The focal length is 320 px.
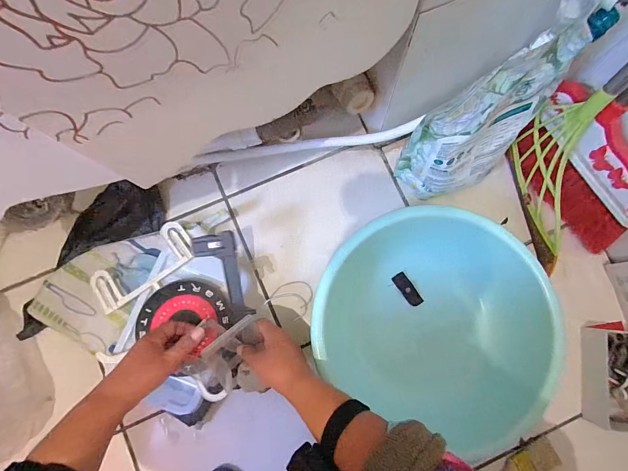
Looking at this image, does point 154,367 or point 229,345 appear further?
point 229,345

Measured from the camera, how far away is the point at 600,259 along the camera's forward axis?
1.886 feet

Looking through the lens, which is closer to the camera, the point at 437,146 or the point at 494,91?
the point at 494,91

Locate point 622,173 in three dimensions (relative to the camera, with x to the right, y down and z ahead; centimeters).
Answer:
(46.7, -9.4, 46.6)

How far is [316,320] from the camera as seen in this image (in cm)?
46.4

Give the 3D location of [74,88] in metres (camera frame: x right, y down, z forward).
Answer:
(-0.127, -0.077, 0.184)

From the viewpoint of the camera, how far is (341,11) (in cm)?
22.8

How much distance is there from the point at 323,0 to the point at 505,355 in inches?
22.95

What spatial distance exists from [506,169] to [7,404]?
0.950 m

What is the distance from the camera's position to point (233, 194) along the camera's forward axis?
2.063ft

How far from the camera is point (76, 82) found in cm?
18.2

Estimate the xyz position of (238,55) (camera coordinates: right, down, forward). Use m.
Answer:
(-0.048, -0.115, 0.219)

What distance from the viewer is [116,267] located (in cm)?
57.7

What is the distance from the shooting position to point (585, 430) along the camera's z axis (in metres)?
0.585

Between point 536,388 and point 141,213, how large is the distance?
746mm

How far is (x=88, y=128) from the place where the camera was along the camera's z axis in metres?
0.212

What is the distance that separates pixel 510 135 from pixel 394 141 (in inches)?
7.66

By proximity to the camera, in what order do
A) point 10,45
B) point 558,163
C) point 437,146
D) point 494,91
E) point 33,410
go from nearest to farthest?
point 10,45 < point 494,91 < point 437,146 < point 558,163 < point 33,410

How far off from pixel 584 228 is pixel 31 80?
2.404 ft

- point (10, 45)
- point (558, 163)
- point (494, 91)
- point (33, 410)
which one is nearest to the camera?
point (10, 45)

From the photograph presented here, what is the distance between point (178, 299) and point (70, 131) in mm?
373

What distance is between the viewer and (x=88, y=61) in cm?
17.5

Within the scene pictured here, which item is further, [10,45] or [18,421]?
[18,421]
